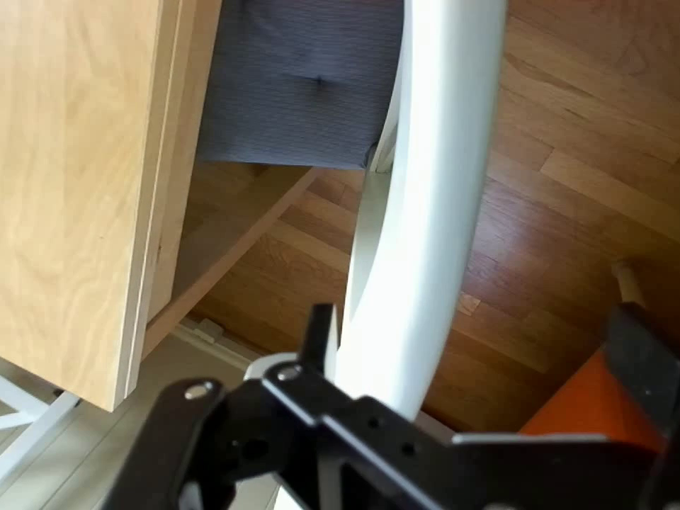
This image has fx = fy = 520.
[INFO] camera range to the surface at (108, 326): 0.49 m
[INFO] the surface at (55, 181) to the surface at (108, 326) straight line: 0.14 m
[INFO] which nearer the surface at (494, 197) vs the surface at (636, 479): The surface at (636, 479)
[INFO] the surface at (55, 181) depth estimate: 0.41 m
